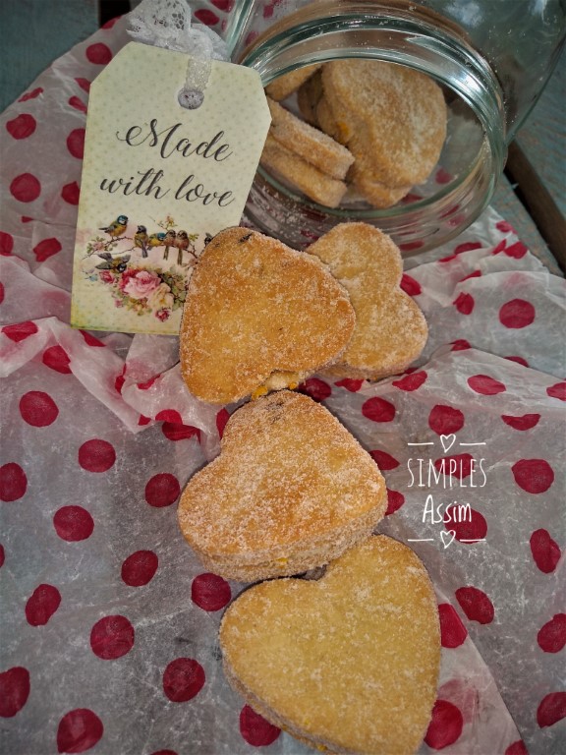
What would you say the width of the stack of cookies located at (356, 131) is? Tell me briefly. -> Maybe 58 millimetres.
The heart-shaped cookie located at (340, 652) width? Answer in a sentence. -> I'd estimate 60 millimetres.
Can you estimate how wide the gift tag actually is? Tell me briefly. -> About 49 millimetres across.
